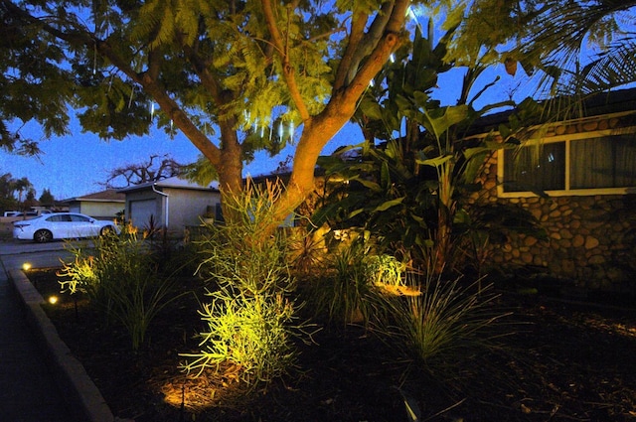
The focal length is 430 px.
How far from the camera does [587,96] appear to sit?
4.15m

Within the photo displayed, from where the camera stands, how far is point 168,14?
21.9 ft

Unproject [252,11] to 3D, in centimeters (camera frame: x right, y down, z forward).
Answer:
(-117, -359, 767)

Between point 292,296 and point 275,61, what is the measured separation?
14.4 ft

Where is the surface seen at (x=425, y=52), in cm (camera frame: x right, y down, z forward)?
(191, -282, 755)

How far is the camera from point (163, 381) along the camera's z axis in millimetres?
3568

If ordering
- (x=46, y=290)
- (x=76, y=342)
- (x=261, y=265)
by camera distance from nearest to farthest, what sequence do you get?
1. (x=261, y=265)
2. (x=76, y=342)
3. (x=46, y=290)

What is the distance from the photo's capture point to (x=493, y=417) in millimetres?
2861

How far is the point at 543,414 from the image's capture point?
2877 mm

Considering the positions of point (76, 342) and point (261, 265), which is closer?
point (261, 265)

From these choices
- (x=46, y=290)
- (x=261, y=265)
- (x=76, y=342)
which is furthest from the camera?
(x=46, y=290)

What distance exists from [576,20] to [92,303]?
6.54 meters

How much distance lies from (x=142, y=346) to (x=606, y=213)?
6.90 m

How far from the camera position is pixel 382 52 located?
6062 mm

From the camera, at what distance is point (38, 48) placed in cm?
972

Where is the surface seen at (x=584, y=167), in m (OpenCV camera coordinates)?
(4.41, -0.72, 7.04)

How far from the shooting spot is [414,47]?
7746mm

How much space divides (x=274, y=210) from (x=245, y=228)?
515 millimetres

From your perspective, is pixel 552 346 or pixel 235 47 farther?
pixel 235 47

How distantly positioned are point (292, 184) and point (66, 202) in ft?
138

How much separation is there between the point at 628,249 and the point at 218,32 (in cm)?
744

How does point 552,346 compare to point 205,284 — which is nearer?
point 552,346

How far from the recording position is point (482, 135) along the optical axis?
8.19m
